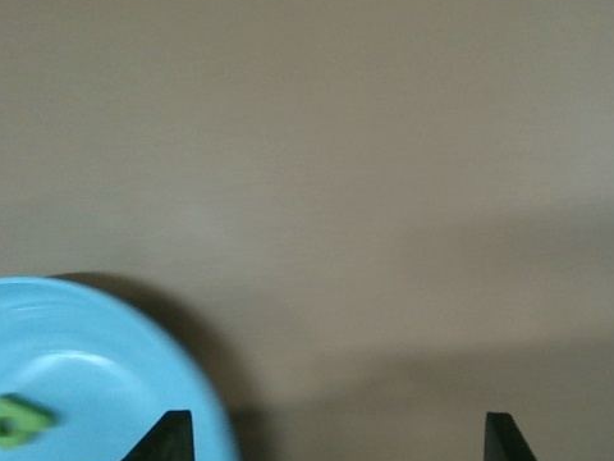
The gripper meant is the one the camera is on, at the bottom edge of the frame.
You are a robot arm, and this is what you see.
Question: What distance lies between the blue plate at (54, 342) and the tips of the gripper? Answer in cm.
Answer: 17.2 cm.

